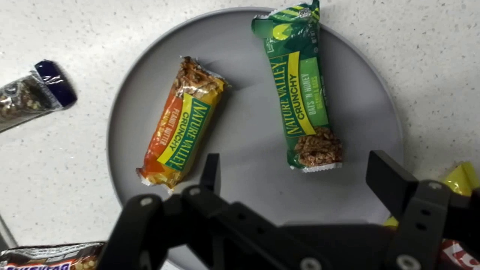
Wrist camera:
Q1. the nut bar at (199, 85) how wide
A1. approximately 0.039 meters

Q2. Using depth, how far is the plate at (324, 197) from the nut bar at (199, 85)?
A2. approximately 0.154 meters

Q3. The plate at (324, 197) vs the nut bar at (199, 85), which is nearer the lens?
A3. the nut bar

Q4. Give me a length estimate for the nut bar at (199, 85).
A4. approximately 0.115 meters

